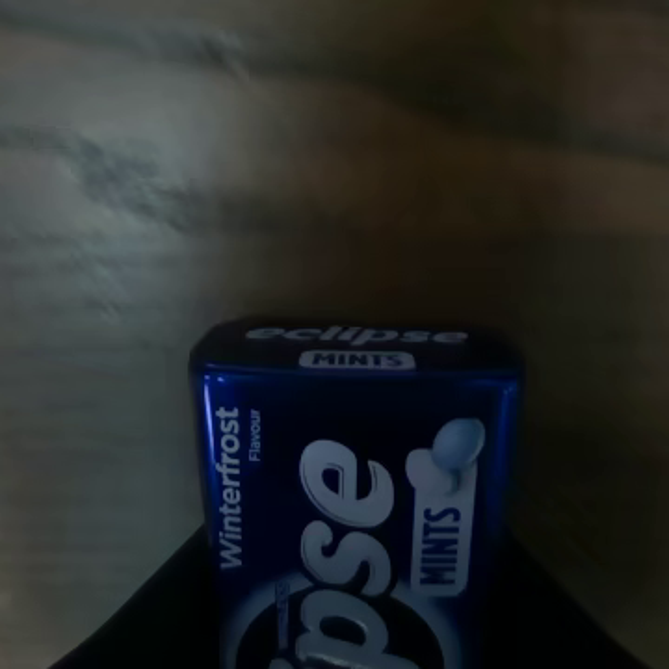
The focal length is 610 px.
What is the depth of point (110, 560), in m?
0.10
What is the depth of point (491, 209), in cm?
8.5
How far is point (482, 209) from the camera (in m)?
0.09
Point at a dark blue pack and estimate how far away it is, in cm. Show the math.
Pixel: (357, 415)
Edge pixels: (205, 494), (502, 494)
Size in pixels = 502 - 205 = 297 px
Actual size ≈ 3.4 cm
Depth = focal length · actual size / size in pixels = 610 · 3.4 / 297 = 7.0 cm
